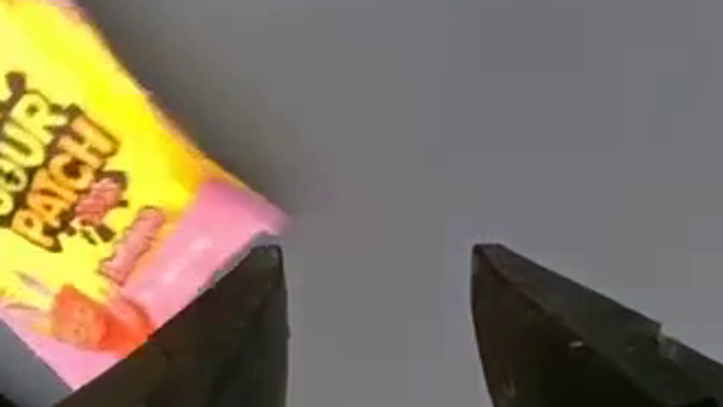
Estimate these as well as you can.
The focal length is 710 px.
Looking at this photo, what's the depth of point (526, 342), in millimeters? Number only.
87
Has point (245, 5) got more than 300 millimeters of space between it and the camera?
Nope.
What's the spatial distance between point (526, 342) and point (18, 381), in millimeters? Number only.
137
Point (359, 16) — depth, in millimeters? Number only.
133
Quick sanity check: point (12, 73) more than 300 millimeters out from the camera?
Nope.
I want to know how far point (172, 355) is from the camera. In millimeters, please. Number only.
70
How far does point (172, 355) sit from point (513, 157), in millimeters? Number only.
90
what is distance of point (18, 381) to the camera
In millimeters, please. Number only.
172
